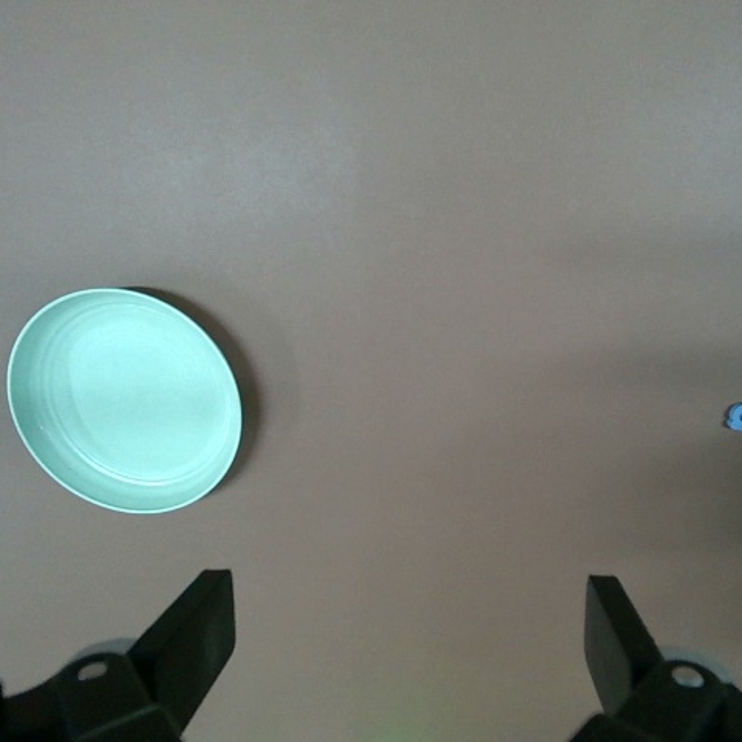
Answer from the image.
Query: Can you estimate how wide the green plate actually is? (in m)
Result: 0.194
Query: What's the distance to the green plate from the camera position? (in m)
Result: 0.519
